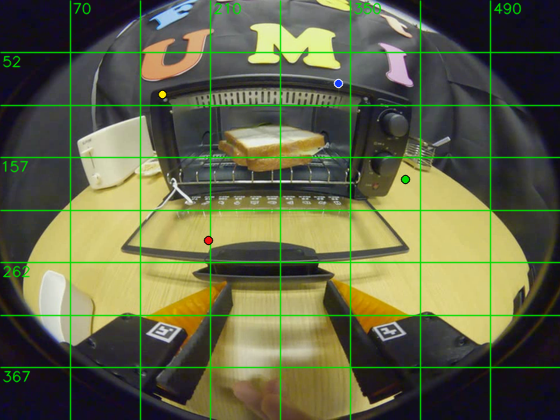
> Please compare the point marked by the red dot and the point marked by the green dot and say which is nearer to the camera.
point marked by the red dot
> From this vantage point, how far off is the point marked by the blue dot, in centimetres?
15.2
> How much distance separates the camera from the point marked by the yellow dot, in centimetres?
14.4
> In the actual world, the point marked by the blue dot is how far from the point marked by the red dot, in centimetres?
24.4
